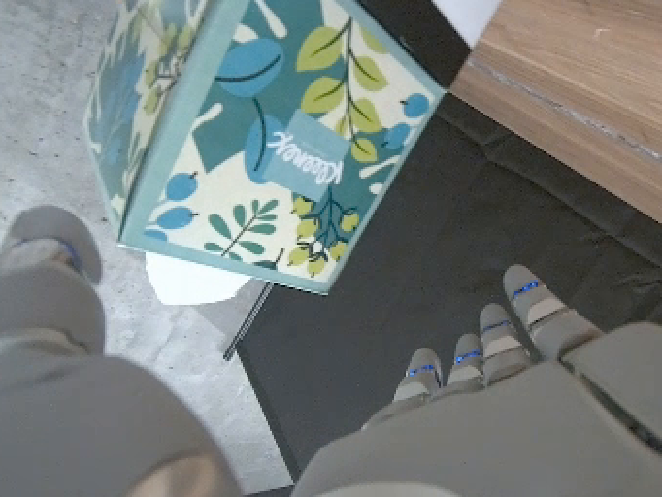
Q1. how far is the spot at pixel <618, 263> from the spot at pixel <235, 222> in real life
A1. About 58cm

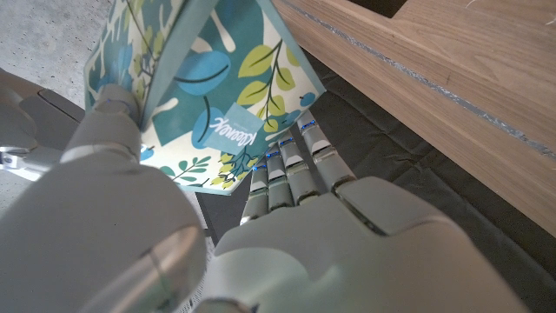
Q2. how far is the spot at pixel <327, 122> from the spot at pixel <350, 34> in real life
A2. About 31cm

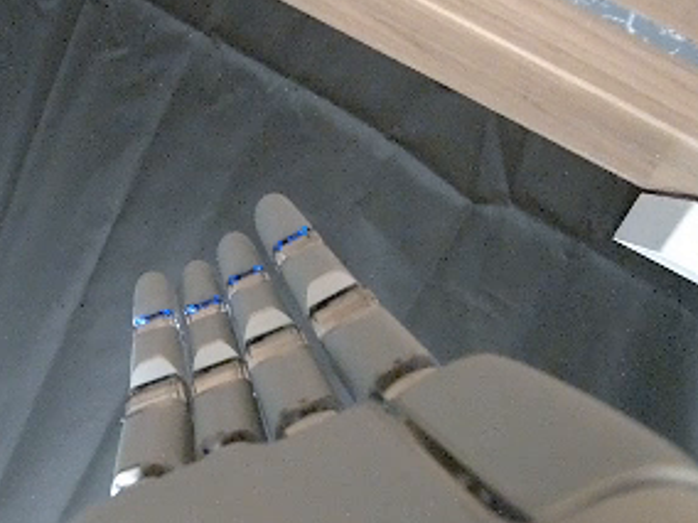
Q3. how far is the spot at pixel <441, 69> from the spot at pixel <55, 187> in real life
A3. About 36cm

